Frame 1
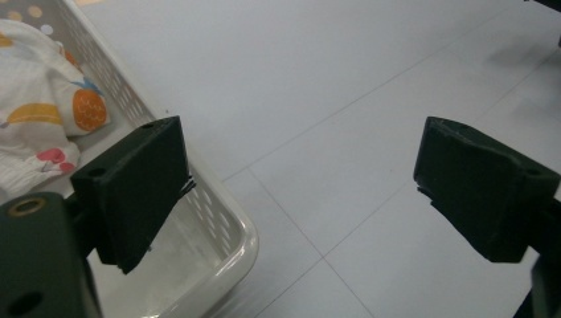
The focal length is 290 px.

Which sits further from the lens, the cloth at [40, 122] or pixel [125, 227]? cloth at [40, 122]
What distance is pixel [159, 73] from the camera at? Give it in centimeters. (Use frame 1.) 28.8
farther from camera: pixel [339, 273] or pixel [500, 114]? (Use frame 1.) pixel [500, 114]
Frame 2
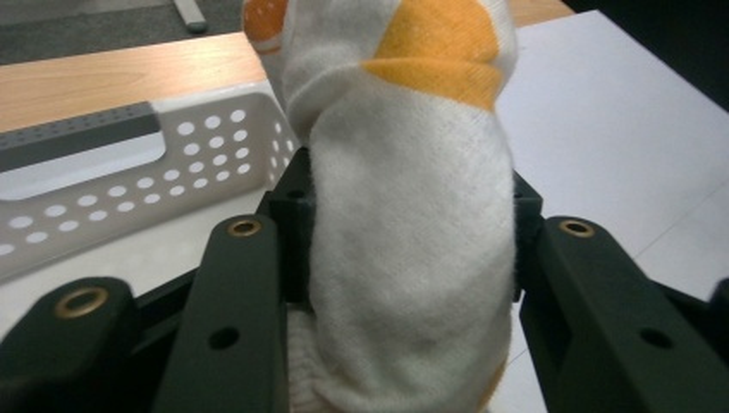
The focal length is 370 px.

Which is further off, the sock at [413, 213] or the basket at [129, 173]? basket
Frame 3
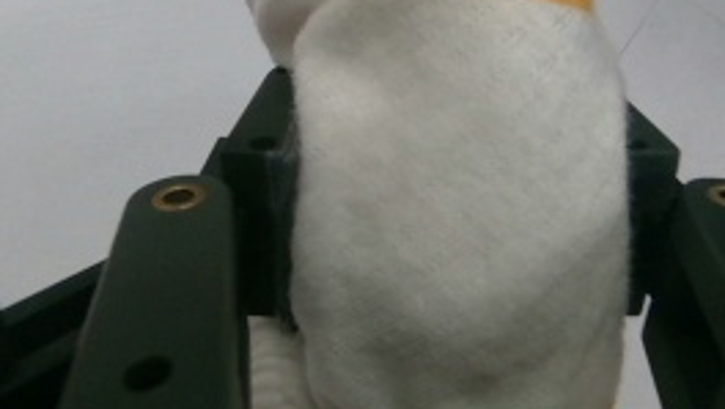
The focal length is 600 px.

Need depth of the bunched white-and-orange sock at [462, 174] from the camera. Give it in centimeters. 7.1
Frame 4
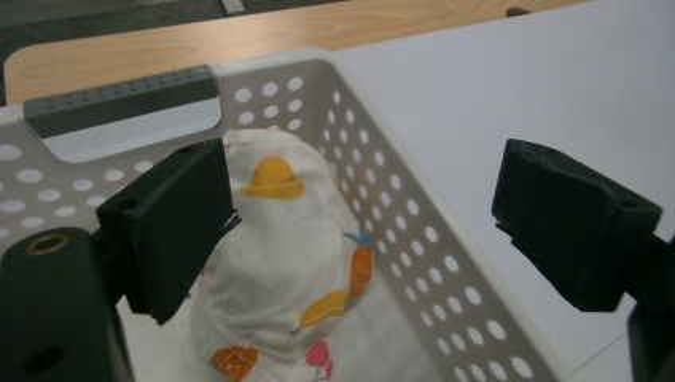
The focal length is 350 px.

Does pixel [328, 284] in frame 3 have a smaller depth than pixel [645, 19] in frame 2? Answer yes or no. yes
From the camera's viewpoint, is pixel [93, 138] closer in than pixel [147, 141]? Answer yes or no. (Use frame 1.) no
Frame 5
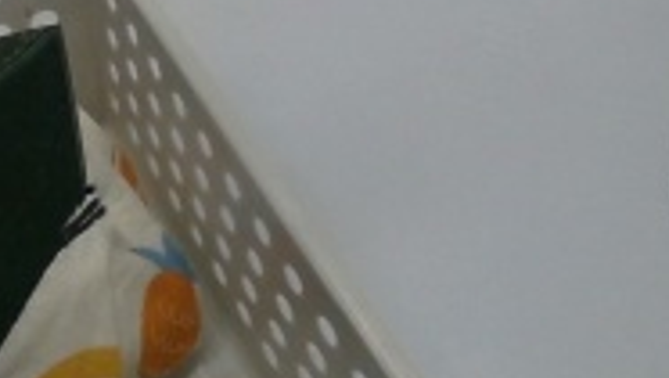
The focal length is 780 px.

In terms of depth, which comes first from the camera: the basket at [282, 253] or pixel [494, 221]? basket at [282, 253]
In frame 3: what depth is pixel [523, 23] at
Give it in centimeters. 6.8
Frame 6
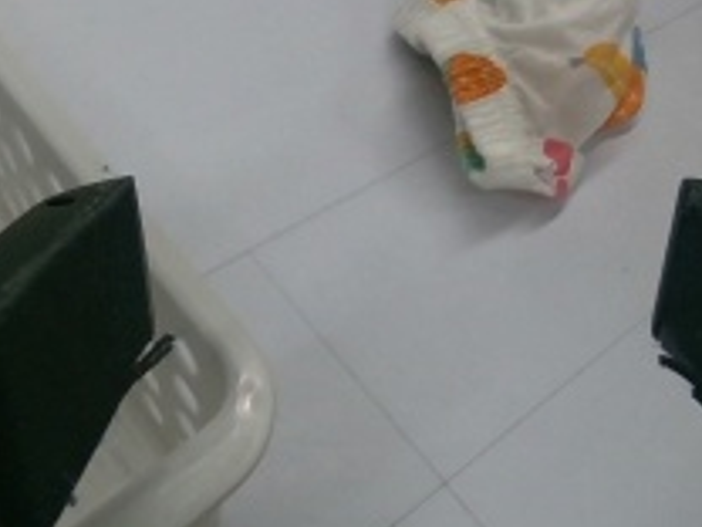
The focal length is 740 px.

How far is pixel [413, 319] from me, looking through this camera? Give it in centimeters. 22.4
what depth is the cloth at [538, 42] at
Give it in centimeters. 23.5
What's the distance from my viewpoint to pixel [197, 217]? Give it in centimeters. 23.5
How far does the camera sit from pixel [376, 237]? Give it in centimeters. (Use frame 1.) 21.5
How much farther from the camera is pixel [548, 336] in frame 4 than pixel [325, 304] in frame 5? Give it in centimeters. 3.2
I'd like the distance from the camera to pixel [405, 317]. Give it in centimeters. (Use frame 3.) 7.3
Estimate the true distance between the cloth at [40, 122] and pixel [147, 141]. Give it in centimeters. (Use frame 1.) 16.5
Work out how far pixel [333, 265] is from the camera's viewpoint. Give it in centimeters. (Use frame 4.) 15.1
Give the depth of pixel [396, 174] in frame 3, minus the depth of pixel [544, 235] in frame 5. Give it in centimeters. -21.8
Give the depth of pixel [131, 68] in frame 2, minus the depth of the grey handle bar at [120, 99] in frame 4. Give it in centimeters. 18.3
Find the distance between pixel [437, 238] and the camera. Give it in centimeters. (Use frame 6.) 24.3
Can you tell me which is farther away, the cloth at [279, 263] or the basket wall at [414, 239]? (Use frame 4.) basket wall
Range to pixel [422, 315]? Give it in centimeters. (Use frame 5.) 26.6
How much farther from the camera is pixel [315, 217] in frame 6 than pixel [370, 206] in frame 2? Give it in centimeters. 16.7
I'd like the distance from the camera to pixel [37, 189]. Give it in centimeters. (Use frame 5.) 9.2
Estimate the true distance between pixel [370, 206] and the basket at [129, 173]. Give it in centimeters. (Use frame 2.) 18.5
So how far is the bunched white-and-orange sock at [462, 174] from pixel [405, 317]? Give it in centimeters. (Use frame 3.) 1.9
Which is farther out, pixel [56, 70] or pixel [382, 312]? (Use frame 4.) pixel [56, 70]
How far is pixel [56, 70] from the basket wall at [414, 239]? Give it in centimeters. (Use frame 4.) 31.6
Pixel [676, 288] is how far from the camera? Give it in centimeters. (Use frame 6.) 10.4
